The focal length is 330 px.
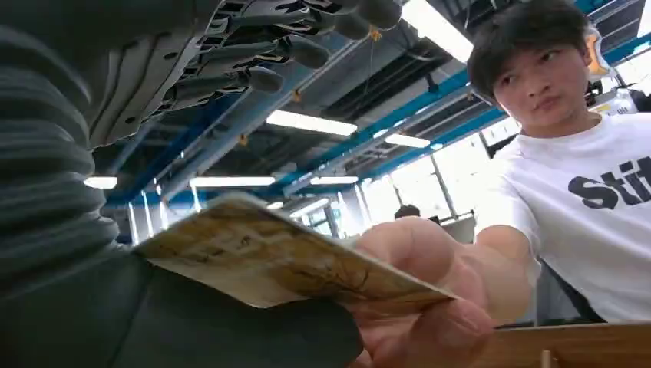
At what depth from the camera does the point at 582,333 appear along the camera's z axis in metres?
0.175

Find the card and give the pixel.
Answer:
[285,264]
